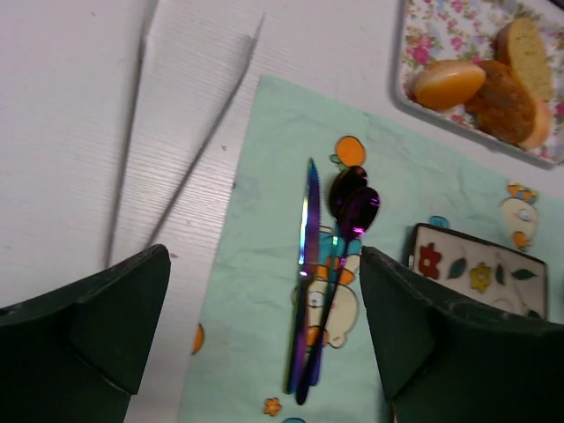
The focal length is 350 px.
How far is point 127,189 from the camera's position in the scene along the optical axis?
0.907ft

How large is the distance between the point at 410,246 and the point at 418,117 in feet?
0.490

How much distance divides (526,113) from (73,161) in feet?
1.534

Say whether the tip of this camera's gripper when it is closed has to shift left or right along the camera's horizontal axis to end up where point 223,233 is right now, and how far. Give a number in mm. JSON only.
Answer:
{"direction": "left", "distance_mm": 40}

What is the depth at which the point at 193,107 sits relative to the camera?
303mm

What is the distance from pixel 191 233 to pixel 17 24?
0.681 feet

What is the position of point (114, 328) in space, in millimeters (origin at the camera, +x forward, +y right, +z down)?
(101, -47, 33)

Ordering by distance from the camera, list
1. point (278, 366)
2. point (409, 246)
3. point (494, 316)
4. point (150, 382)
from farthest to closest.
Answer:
point (409, 246) → point (278, 366) → point (150, 382) → point (494, 316)

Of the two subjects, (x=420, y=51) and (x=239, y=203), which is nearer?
(x=239, y=203)

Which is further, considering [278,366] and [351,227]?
[351,227]

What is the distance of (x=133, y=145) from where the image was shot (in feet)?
0.925

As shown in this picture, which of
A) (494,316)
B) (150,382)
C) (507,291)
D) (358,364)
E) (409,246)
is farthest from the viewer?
(507,291)

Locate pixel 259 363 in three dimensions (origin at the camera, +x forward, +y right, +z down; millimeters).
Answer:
(298, -14, 129)

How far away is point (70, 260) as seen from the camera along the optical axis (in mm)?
257

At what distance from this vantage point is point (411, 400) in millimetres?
91

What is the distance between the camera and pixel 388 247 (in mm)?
358

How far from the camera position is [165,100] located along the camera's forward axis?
0.295m

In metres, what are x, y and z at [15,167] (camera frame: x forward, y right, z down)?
(0.251, -0.191, -0.034)

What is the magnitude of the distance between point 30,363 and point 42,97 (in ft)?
0.865

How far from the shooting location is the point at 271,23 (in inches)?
13.37

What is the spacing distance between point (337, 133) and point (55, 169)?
25.2cm

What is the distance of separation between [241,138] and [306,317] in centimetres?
17.4

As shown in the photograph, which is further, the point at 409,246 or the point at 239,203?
the point at 409,246

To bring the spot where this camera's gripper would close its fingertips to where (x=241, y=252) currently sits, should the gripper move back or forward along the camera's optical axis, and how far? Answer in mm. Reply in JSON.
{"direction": "forward", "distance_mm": 154}

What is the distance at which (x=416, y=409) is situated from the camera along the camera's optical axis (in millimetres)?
89

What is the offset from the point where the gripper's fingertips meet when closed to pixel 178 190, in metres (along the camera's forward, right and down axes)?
(0.141, -0.076, -0.037)

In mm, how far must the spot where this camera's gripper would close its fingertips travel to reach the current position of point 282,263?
169
